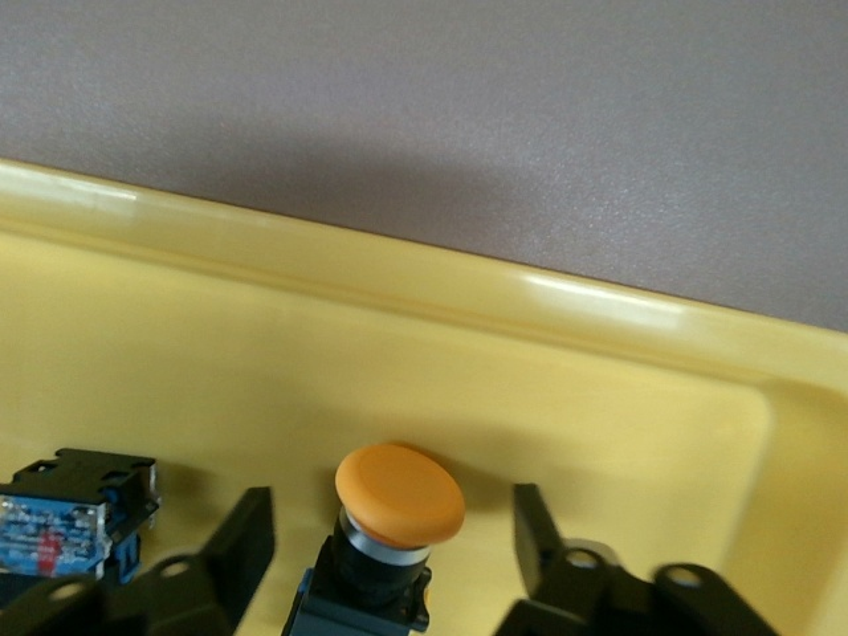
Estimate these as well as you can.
does the gripper's pointing line pass within 40 mm of the yellow tray located at (x=228, y=343)
Yes or no?
no
Self-check: in my camera frame, up or down to aim at the yellow button located at (x=402, y=497)?
up
